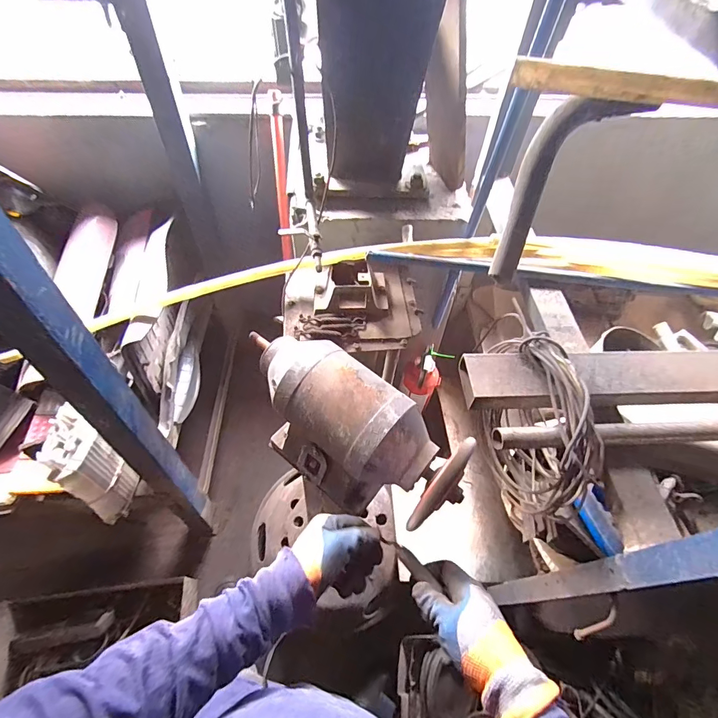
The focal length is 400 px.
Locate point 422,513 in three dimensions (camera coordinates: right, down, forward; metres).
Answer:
(0.072, 0.175, 0.448)

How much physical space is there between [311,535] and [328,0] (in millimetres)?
799

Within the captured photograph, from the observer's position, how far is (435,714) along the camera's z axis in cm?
107.1

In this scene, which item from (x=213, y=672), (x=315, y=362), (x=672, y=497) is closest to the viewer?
(x=213, y=672)

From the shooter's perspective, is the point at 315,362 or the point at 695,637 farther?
the point at 695,637

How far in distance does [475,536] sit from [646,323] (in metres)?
1.134

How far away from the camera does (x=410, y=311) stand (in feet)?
3.291

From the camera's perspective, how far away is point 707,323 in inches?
59.50

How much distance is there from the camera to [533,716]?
0.336m

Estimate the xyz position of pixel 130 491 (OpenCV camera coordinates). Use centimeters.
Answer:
(-64.9, 37.6, 112.3)

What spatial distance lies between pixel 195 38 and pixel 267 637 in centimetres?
148.0

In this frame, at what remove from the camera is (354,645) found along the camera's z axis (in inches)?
46.02

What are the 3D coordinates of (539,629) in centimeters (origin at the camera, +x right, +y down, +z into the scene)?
(58.3, 87.4, 127.6)

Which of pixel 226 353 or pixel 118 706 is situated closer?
pixel 118 706

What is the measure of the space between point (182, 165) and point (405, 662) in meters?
1.695

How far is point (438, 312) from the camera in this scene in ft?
4.370

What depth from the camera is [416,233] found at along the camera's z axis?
108.9 centimetres

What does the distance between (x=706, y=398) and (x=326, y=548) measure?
822mm

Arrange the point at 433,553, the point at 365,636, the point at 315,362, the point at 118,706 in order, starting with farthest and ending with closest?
the point at 433,553, the point at 365,636, the point at 315,362, the point at 118,706

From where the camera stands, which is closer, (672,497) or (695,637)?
(672,497)

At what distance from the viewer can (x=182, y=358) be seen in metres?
1.451

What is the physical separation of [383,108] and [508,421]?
2.534 ft

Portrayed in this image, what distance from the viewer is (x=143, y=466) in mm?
1046
